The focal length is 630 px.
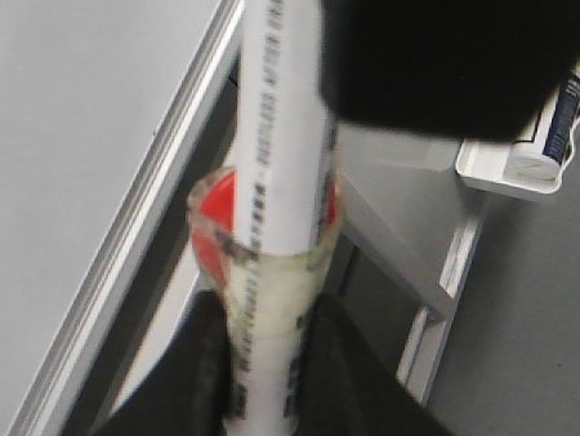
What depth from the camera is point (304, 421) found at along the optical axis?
108 millimetres

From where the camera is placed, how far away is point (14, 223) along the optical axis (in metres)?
0.212

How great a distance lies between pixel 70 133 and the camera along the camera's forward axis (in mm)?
221

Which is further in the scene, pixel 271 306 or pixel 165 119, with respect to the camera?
pixel 165 119

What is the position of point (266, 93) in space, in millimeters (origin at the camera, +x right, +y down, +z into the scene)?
(-3, -16, 78)

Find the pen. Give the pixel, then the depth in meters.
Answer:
(276, 172), 0.085 meters

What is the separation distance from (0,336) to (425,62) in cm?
19.7

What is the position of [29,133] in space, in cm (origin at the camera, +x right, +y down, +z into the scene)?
(-8.8, -2.8, 21.1)

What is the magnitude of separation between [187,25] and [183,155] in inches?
2.08

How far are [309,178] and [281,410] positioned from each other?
47 mm

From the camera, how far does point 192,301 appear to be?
0.262 m

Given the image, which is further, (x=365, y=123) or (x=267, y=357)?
(x=267, y=357)

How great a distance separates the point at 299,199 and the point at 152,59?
16.9 cm

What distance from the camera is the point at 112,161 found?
0.760 feet

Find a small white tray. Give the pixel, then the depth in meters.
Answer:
(485,163), 0.557 meters

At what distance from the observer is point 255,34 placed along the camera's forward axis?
2.92 inches

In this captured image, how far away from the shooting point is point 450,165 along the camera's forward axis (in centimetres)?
55.9

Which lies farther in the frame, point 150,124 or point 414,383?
point 414,383

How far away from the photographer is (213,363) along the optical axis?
0.293 feet
